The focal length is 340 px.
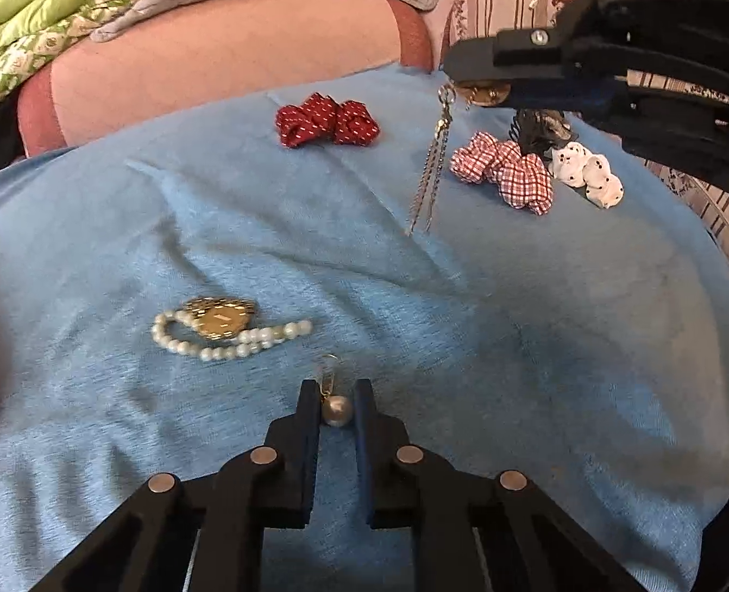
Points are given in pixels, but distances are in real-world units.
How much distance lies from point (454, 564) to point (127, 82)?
60.5cm

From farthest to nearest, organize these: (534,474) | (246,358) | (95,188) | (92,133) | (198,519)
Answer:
(92,133), (95,188), (246,358), (534,474), (198,519)

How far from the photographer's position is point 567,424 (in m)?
0.118

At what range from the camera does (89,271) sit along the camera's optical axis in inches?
6.27

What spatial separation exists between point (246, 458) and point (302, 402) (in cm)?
3.2

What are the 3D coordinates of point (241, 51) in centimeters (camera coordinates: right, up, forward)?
(-18.6, 39.5, 40.2)

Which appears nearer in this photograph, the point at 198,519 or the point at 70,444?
the point at 198,519

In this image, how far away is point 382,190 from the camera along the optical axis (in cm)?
23.3

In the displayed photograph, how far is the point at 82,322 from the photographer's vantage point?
135mm

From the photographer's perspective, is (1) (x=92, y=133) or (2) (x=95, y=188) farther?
(1) (x=92, y=133)

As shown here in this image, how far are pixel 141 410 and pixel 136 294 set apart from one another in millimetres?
72

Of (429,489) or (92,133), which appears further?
(92,133)

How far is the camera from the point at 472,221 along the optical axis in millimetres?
216

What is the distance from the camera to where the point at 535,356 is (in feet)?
0.464

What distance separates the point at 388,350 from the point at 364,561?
8.6 cm

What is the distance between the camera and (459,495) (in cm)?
6.4

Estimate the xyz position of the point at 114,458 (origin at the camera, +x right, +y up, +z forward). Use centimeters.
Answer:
(-9.8, -6.4, 9.3)

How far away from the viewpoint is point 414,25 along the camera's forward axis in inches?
20.33

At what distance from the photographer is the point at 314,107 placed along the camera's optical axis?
0.272m

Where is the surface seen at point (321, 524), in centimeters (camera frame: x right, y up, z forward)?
(-1.3, -7.5, 9.1)

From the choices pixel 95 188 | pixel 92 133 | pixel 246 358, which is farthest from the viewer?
pixel 92 133

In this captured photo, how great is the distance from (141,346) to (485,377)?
0.158 metres

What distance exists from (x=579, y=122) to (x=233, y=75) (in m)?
0.536
